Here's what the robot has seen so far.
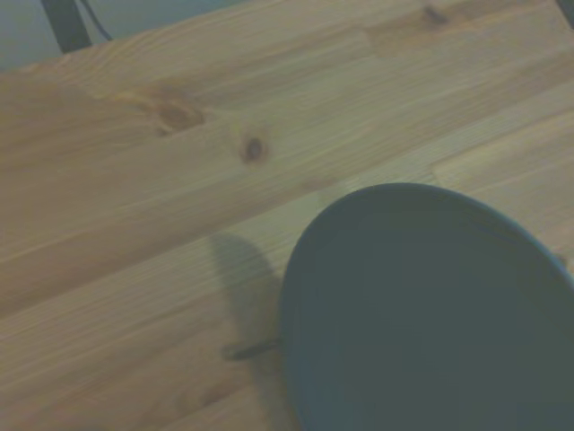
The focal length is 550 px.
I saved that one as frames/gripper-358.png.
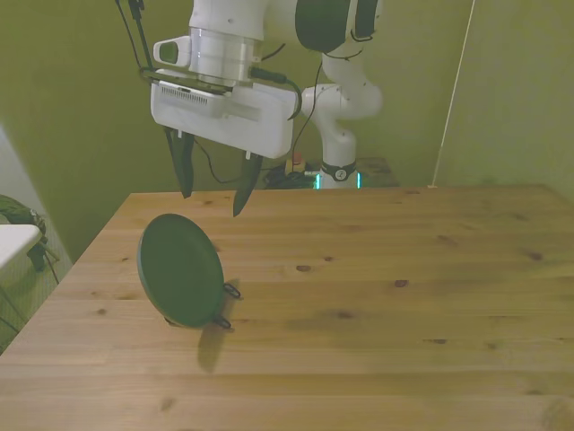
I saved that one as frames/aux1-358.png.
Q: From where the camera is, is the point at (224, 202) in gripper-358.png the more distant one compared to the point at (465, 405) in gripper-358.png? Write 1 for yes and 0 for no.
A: 1
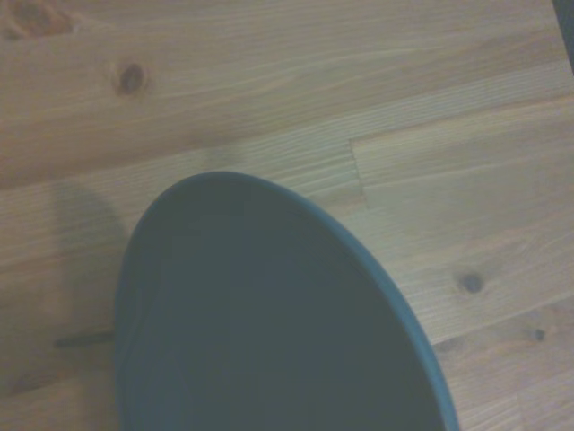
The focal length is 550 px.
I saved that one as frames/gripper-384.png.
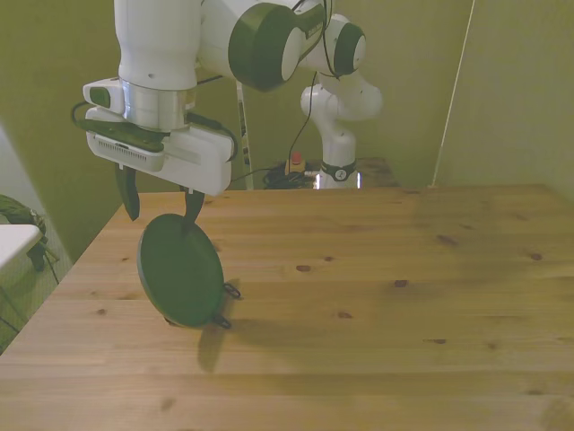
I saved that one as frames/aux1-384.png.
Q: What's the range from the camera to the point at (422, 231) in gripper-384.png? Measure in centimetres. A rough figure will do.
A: 35
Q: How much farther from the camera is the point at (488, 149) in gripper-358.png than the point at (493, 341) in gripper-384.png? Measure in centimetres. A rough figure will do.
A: 8
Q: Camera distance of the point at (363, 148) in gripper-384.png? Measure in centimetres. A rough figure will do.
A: 35
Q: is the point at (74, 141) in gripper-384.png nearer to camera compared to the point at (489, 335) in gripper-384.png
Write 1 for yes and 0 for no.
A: 1
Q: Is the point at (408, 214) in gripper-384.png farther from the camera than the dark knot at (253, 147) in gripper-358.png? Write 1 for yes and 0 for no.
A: 0
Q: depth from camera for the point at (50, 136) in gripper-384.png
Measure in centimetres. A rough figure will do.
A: 30
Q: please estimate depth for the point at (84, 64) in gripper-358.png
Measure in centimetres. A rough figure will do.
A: 40
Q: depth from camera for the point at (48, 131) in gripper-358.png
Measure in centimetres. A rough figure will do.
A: 39
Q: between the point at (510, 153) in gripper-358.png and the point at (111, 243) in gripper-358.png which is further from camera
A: point at (510, 153) in gripper-358.png
